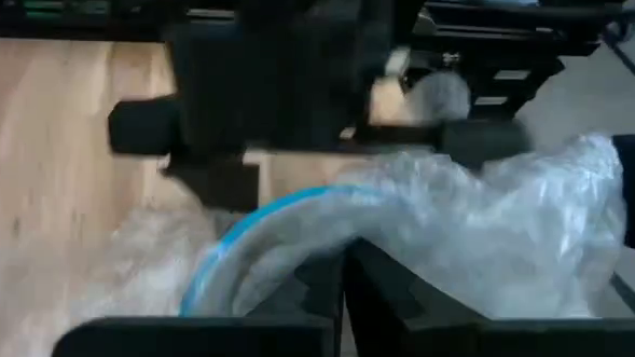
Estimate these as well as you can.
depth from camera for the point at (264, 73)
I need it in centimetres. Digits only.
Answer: 10.0
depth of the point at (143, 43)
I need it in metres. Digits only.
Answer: 0.322
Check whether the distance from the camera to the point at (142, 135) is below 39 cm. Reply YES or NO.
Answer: YES.
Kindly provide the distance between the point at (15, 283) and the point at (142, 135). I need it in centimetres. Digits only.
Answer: 12.4
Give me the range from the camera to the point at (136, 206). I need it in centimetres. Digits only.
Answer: 23.2
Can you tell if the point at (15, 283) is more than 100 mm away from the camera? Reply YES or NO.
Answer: YES.
